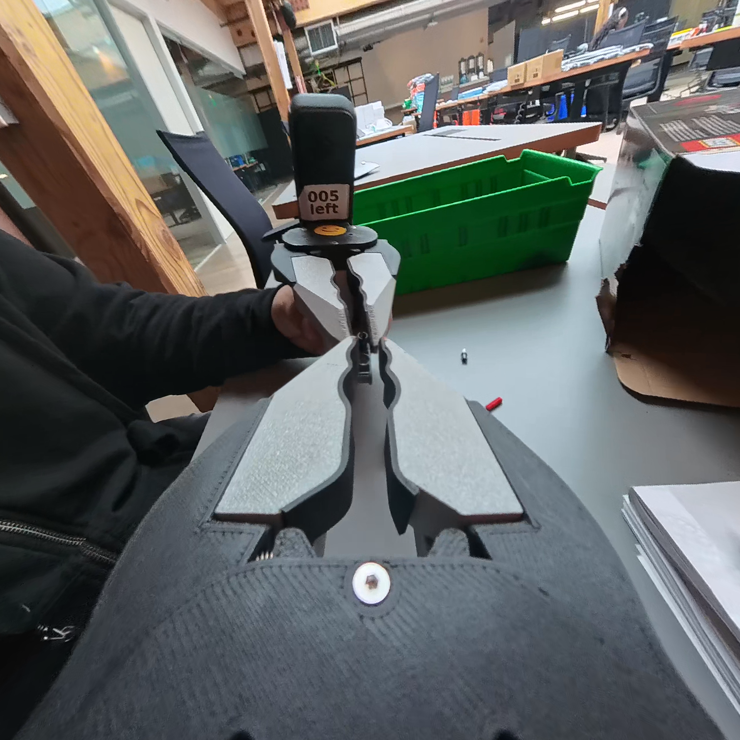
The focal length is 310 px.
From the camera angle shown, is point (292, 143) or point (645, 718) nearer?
point (645, 718)

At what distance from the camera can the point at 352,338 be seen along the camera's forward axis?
0.13 meters

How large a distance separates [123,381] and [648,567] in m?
0.47

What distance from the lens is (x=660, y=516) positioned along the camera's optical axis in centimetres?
15.1

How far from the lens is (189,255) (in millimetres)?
3842

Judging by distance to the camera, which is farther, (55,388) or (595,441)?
(55,388)

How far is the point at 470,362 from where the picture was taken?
295mm

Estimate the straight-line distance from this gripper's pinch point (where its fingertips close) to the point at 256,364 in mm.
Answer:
244

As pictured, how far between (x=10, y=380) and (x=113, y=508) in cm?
13.0

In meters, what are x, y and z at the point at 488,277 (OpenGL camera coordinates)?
(0.158, 0.123, -0.414)

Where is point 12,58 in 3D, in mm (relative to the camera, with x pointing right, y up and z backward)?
(-670, 586, -583)

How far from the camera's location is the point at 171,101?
3.78 metres

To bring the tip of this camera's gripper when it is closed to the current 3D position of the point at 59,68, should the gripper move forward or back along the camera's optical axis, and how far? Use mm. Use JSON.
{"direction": "forward", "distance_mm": 519}

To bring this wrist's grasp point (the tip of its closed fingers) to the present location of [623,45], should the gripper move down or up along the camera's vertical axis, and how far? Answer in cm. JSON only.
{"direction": "up", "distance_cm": 250.5}

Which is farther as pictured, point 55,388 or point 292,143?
point 55,388

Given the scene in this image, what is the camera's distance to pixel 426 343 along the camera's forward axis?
1.095ft

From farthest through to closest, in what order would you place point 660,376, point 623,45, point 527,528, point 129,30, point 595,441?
1. point 129,30
2. point 623,45
3. point 660,376
4. point 595,441
5. point 527,528

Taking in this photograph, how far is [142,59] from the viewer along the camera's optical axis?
3.38 m

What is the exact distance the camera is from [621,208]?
293mm

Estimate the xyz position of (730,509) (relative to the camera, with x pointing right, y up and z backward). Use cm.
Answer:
(17.1, -6.6, -14.7)

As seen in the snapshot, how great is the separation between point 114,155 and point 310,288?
0.97m

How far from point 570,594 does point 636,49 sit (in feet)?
12.00

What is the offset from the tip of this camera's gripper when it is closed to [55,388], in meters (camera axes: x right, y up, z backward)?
(-0.281, -0.031, -0.125)

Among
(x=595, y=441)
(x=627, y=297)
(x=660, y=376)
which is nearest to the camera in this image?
(x=595, y=441)

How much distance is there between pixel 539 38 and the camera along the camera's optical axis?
4706 mm

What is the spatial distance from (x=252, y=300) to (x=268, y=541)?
31.3 centimetres

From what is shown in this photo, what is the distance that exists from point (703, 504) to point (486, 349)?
0.18 meters
